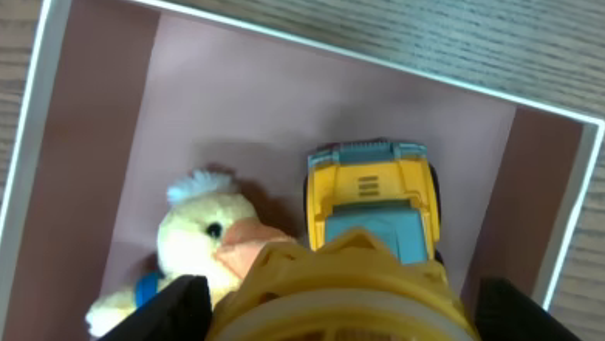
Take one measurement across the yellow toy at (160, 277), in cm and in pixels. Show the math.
Actual span: about 8.5 cm
Edges: (97, 335), (246, 199)
Span in the image = sqrt((246 - 97)^2 + (335 - 199)^2) = 202 px
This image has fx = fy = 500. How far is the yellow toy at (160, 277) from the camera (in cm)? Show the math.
Depth = focal length * actual span / span in the image = 500 * 8.5 / 202 = 21.0 cm
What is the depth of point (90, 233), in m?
0.244
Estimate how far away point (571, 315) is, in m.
0.263
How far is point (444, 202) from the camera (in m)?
0.261
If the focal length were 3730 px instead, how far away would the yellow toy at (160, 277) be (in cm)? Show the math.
Depth = focal length * actual span / span in the image = 3730 * 8.5 / 202 = 157.0 cm
